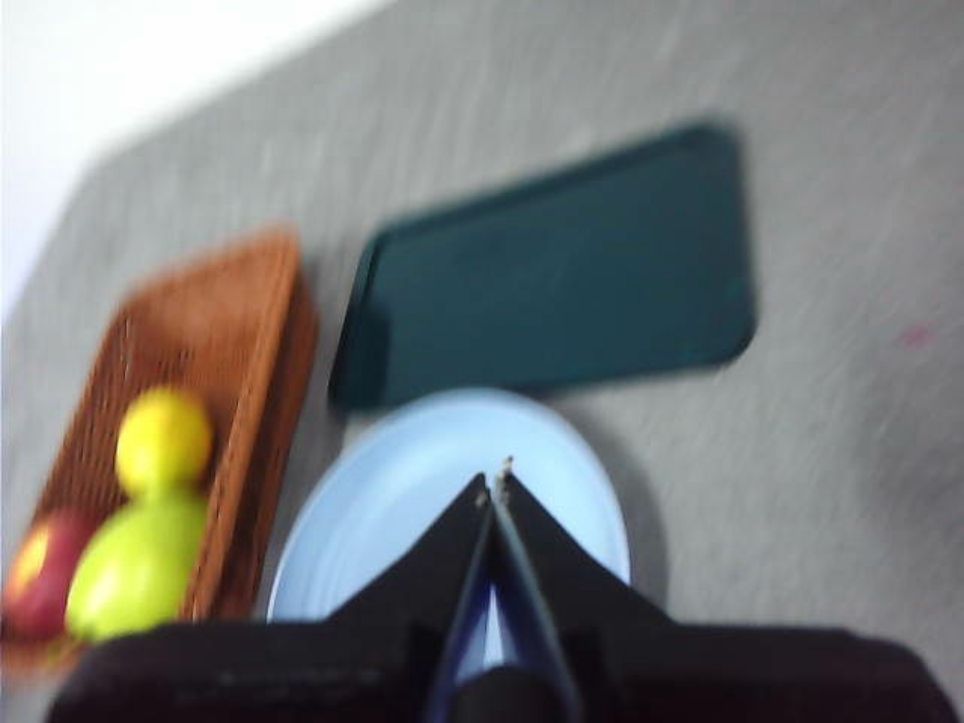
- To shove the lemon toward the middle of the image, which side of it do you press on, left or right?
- Left
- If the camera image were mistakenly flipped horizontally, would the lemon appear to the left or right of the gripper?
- Right
